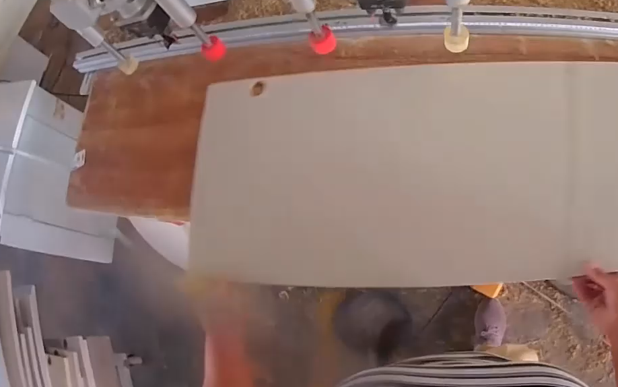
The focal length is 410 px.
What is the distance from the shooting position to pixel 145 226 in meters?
0.928

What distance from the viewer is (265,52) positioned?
2.603 feet

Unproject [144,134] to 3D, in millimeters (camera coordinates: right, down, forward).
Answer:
(-367, -118, 852)

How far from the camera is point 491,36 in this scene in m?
0.648

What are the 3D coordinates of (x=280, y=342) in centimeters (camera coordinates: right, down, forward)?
(-11.9, 52.4, 140.1)

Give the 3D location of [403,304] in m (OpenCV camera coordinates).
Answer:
(0.318, 0.394, 1.387)

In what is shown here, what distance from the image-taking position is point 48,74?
204.3 centimetres

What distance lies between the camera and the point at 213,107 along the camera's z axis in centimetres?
76.6

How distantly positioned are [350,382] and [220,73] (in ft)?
2.232

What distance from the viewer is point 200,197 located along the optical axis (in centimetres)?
72.7

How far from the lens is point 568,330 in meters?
1.120

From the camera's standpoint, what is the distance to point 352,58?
738 mm

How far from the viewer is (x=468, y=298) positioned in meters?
1.255
